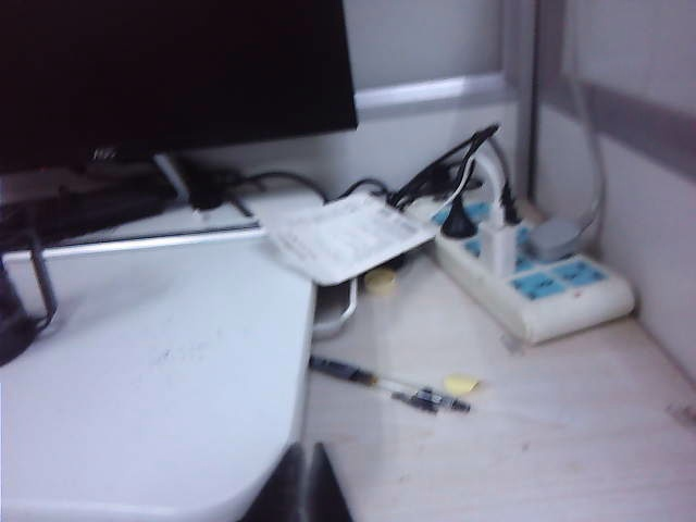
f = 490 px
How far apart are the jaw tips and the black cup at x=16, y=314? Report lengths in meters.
Around 0.37 m.
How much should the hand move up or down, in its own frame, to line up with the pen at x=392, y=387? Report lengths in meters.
0.20 m down.
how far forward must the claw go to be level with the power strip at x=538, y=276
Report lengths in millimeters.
Around 296 mm.
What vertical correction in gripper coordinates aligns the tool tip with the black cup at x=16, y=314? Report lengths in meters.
0.15 m down.
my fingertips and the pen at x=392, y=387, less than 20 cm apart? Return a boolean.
False
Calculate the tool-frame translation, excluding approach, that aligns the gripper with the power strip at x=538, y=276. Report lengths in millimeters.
161 mm to the right; 153 mm down.
